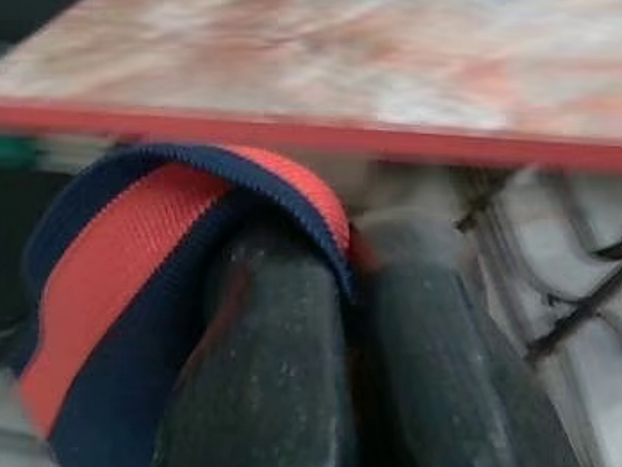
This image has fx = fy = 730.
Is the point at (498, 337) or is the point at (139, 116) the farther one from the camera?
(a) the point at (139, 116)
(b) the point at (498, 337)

a

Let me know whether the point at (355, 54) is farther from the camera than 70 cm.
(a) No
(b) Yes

a

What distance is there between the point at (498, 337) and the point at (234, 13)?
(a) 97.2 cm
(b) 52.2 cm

b

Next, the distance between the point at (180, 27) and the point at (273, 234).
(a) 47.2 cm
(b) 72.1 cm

a

